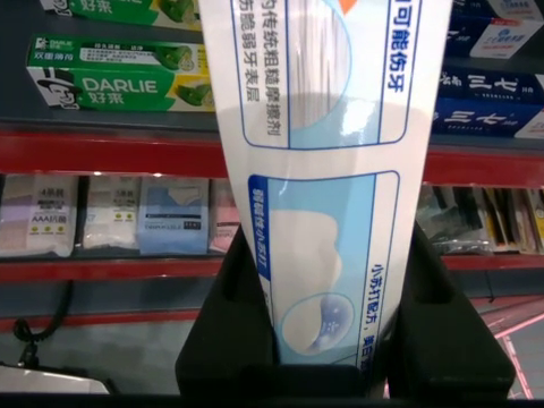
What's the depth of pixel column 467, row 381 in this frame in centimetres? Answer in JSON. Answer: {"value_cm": 6.3}
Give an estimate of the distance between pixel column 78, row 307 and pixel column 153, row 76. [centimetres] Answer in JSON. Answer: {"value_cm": 91.2}
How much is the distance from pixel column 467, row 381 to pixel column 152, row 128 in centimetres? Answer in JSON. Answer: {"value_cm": 30.7}
